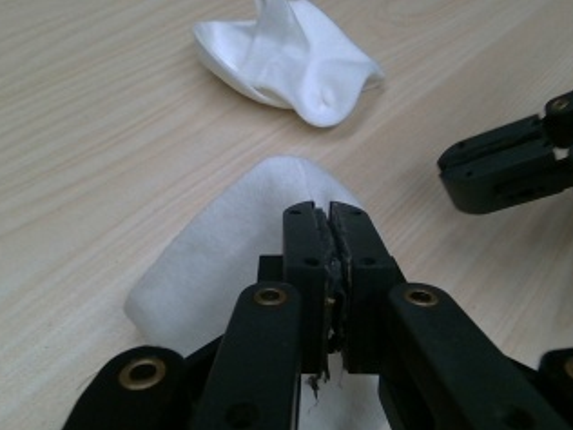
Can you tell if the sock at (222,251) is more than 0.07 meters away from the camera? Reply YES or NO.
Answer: YES
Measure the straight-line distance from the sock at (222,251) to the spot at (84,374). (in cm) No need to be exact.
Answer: 7 centimeters
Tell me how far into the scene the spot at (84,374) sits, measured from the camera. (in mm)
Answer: 136 millimeters
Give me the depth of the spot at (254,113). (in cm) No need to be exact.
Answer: 22 centimeters
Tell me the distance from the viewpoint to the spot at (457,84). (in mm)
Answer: 251 millimeters
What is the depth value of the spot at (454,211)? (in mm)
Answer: 195 millimeters
